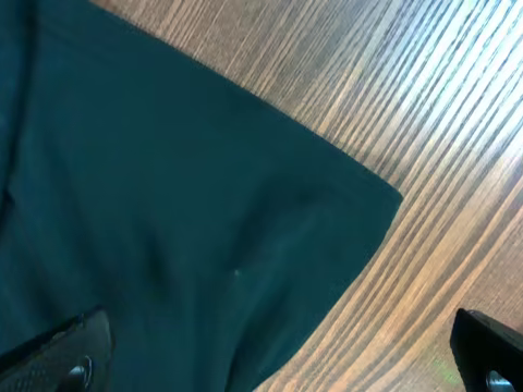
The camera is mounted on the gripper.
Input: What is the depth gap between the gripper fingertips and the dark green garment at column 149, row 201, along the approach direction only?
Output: 9.4 centimeters
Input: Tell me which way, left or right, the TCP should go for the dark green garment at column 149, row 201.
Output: left
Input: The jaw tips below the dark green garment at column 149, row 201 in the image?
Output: yes
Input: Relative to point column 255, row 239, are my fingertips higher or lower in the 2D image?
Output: lower
